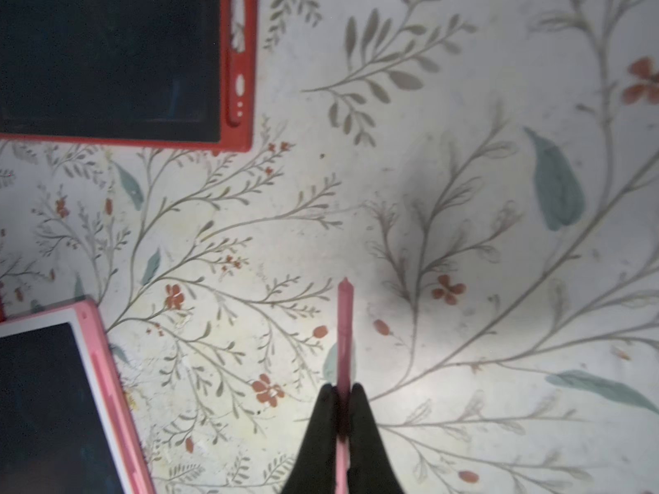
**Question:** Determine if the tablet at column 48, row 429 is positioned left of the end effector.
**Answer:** yes

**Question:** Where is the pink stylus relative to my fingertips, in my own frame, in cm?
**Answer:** left: 0.2cm, up: 1.0cm, back: 0.2cm

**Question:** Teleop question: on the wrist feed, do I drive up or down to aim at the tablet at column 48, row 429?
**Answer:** down

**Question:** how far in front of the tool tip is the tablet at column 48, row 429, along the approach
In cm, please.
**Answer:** about 7.5cm

